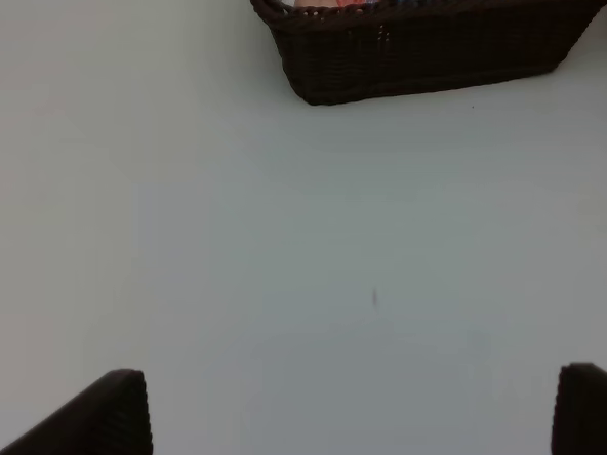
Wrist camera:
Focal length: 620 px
| end effector approach distance the dark brown basket @ 431,57 (meters) | 0.284 |
| L/R offset from the jaws to the dark brown basket @ 431,57 (meters; use signs: + is left) | -0.057 |
| wrist cam up-down from the tool axis to the dark brown basket @ 431,57 (meters; use signs: + is up) | 0.027 |
